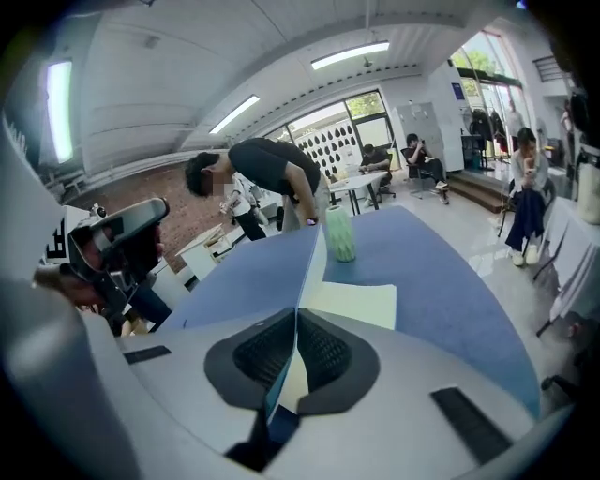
Taking depth into account, what's the distance between pixel column 352, row 185 and the spot @ column 353, row 305? 1.405 meters.
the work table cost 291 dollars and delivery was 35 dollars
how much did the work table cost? 291 dollars
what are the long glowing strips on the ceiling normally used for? they're used to light up the room.
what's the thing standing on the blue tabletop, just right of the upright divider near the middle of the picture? it's a light green ribbed vase.
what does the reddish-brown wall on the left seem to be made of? it looks like it's made of brick.
